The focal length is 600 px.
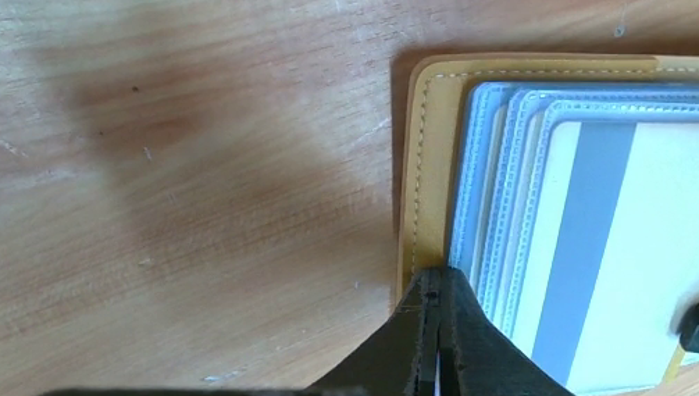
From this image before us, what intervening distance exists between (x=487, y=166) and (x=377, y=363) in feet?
0.191

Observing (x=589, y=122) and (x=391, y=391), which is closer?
(x=391, y=391)

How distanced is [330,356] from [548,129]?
3.07 inches

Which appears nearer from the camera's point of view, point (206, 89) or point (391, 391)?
point (391, 391)

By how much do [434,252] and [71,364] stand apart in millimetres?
81

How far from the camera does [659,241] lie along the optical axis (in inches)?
5.35

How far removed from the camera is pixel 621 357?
156mm

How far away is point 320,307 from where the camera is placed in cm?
14.6

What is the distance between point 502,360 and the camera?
0.280ft

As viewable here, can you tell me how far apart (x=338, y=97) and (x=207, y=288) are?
0.164ft

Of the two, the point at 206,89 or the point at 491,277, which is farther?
the point at 491,277

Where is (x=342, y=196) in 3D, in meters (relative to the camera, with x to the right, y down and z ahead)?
(-0.001, 0.000, 0.136)

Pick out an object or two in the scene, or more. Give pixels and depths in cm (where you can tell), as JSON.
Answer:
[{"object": "card", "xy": [656, 245], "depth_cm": 13.6}, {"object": "clear sleeves", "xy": [496, 189]}]

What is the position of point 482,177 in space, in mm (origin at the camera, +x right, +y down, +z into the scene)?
(29, -5, 130)

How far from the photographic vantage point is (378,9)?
12.1 centimetres

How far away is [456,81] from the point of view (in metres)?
0.125

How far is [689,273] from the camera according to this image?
0.467 feet

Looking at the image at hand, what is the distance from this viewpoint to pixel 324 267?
0.465ft
